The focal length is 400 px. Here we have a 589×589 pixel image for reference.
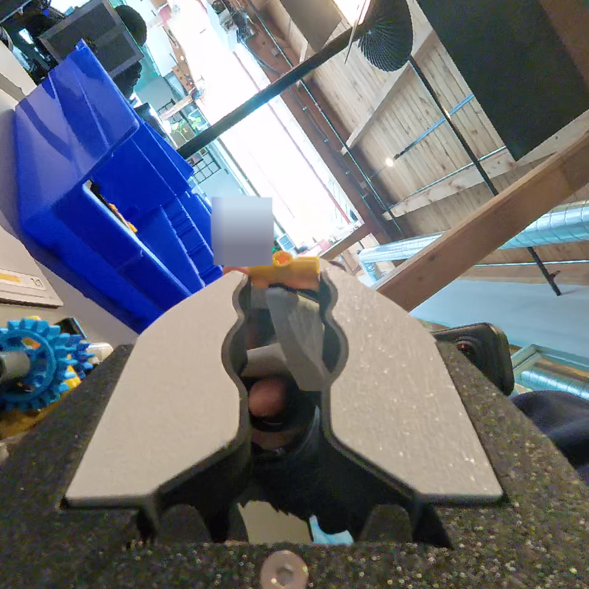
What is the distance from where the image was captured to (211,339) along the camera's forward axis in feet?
0.31

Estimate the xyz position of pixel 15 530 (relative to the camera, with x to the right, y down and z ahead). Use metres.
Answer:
(-0.040, 0.034, 0.057)

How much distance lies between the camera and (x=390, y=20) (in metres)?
1.50

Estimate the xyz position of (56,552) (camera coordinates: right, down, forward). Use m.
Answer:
(-0.033, 0.036, 0.054)

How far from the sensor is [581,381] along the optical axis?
2973mm

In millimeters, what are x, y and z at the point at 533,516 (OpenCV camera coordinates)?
(36, 33, 60)

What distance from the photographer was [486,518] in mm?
59

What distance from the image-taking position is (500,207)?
1903 millimetres

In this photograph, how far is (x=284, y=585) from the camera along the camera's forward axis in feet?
0.17

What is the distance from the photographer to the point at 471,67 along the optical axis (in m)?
2.07

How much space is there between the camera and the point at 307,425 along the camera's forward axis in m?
0.22

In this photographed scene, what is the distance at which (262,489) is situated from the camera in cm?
35.9
